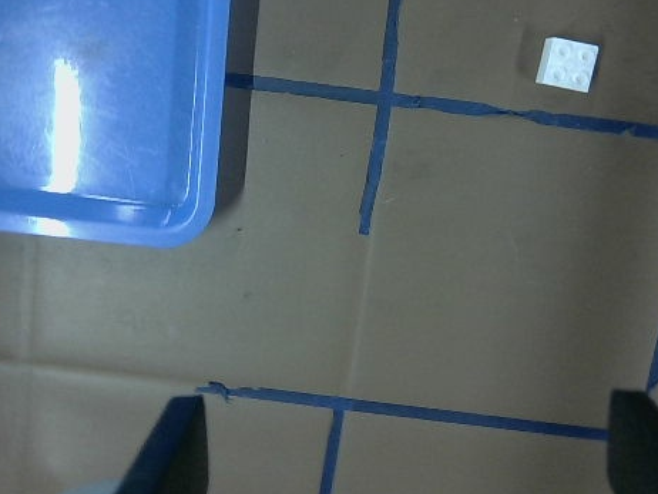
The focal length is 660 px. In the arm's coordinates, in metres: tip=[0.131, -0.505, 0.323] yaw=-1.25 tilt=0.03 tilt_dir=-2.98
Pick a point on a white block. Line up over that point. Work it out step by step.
White block: at (568, 61)
Where the gripper would land: (374, 194)
Gap right in the picture ~ 0.131 m
Gap up in the picture ~ 0.094 m
Picture right, in the arm's axes = (cos(yaw), sin(yaw)) = (cos(-1.25), sin(-1.25)) = (0.315, -0.949)
Picture up, in the arm's axes = (-sin(yaw), cos(yaw)) = (0.949, 0.315)
Move = gap right * picture right + gap up * picture up = 0.131 * (0.315, -0.949) + 0.094 * (0.949, 0.315) = (0.130, -0.095) m
Target = tip + move = (0.131, -0.505) + (0.130, -0.095) = (0.261, -0.600) m
Distance to move = sqrt(0.130**2 + (-0.095)**2) = 0.161 m
Lined up to begin with (within 0.02 m)? 0.161 >= 0.02, so no
